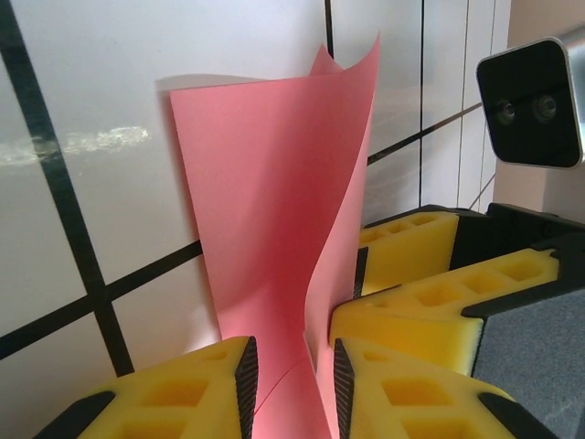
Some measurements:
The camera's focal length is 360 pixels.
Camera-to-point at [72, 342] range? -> 73 mm
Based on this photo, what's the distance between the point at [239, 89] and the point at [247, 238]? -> 42 mm
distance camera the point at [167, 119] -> 83 mm
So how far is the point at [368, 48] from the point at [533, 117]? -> 70 mm
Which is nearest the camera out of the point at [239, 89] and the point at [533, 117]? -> the point at [239, 89]
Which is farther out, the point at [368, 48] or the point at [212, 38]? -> the point at [368, 48]
